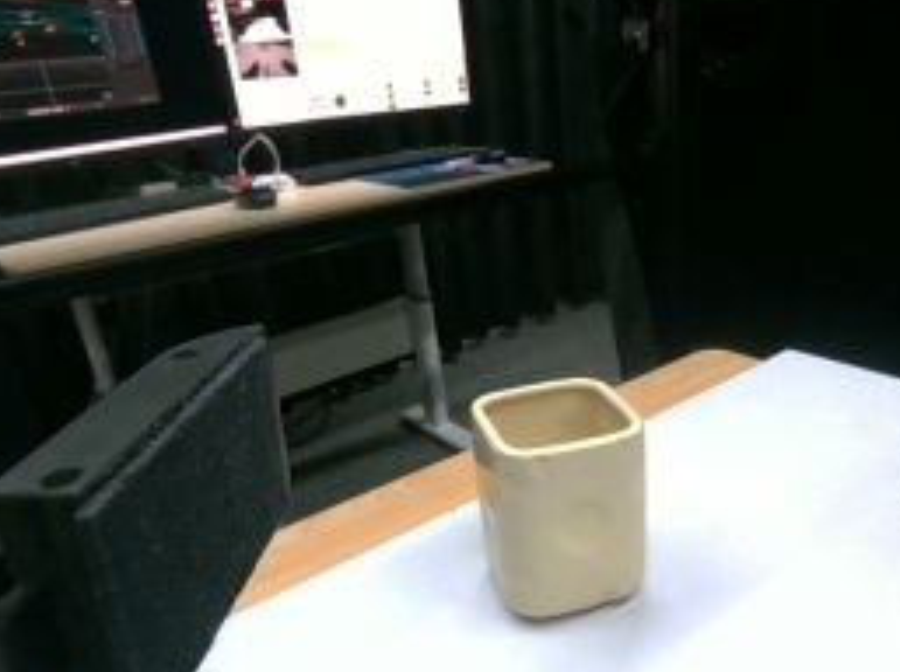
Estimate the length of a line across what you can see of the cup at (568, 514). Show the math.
Physical size ≈ 12.8 cm
Edge pixels: (550, 383), (582, 609)
Size in the image = sqrt((582 - 550)^2 + (609 - 383)^2) = 228 px
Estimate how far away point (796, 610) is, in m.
0.413
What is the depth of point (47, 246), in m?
1.156
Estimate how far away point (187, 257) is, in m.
1.070
